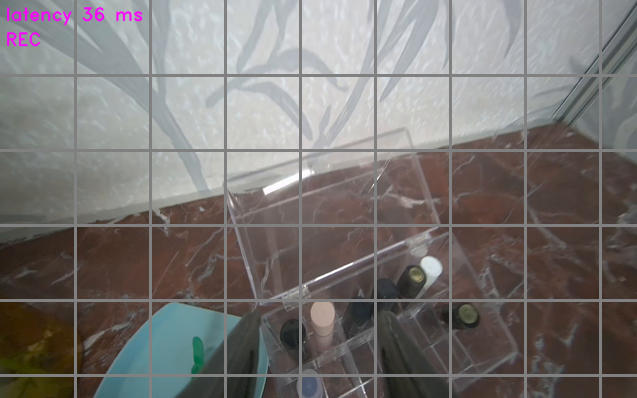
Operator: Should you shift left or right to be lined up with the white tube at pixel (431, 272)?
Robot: right
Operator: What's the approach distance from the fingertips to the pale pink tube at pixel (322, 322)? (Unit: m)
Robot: 0.05 meters
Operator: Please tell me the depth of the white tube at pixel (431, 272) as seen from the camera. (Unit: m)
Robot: 0.21 meters
